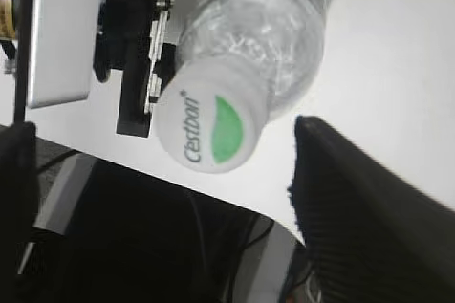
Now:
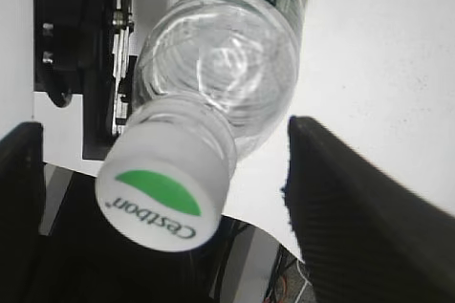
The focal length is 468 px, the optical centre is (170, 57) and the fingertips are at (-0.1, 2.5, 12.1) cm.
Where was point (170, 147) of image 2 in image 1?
[226, 77]
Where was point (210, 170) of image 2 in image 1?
[253, 101]
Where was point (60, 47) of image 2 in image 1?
[109, 20]
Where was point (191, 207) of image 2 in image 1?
[236, 131]
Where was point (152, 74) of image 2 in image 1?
[191, 41]
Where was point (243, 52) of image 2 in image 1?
[276, 29]
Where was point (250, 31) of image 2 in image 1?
[283, 12]
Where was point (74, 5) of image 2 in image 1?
out of view
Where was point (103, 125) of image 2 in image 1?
[137, 103]
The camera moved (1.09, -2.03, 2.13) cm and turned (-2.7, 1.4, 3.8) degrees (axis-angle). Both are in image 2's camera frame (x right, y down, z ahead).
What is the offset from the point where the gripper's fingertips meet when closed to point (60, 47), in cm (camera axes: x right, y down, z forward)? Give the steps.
Same point in image 1: (109, 20)
Lens distortion: small
Corrected for the turn = (109, 20) rotated by (2.7, -1.4, -3.8) degrees = (94, 2)
Parallax in y = 2 − 47 = -45 px
Pixels from centre = 2 − 57 = -55 px
Depth = (focal length × move down − pixels from centre × move ahead) / parallax = (468 × (-2.03) − (-55) × 2.13) / (-45) = (-950.04 − (-117.15)) / (-45) = -832.89 / (-45) = 18.5 cm
Right of the camera = (x − centre x) × depth / focal length = (60 − 170) × 18.5 / 468 = -4.3 cm
Down from the camera = (y − centre y) × depth / focal length = (47 − 57) × 18.5 / 468 = -0.4 cm
Offset = (right, down, depth) − fingertips = (-4.3, -0.4, 18.5) − (-0.1, 2.5, 12.1) = (-4.2, -2.9, 6.4) cm
Is that point where the fingertips would close? no
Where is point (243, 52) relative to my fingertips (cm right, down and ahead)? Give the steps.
Same point in image 1: (276, 29)
Lens distortion: small
Corrected for the turn = (276, 29) rotated by (2.7, -1.4, -3.8) degrees = (262, 0)
Parallax in y = 0 − 52 = -52 px
Pixels from centre = 0 − 57 = -57 px
Depth = (focal length × move down − pixels from centre × move ahead) / parallax = (468 × (-2.03) − (-57) × 2.13) / (-52) = (-950.04 − (-121.41)) / (-52) = -828.63 / (-52) = 15.9 cm
Right of the camera = (x − centre x) × depth / focal length = (243 − 170) × 15.9 / 468 = 2.5 cm
Down from the camera = (y − centre y) × depth / focal length = (52 − 57) × 15.9 / 468 = -0.2 cm
Offset = (right, down, depth) − fingertips = (2.5, -0.2, 15.9) − (-0.1, 2.5, 12.1) = (2.6, -2.7, 3.8) cm
Is that point where the fingertips would close? no
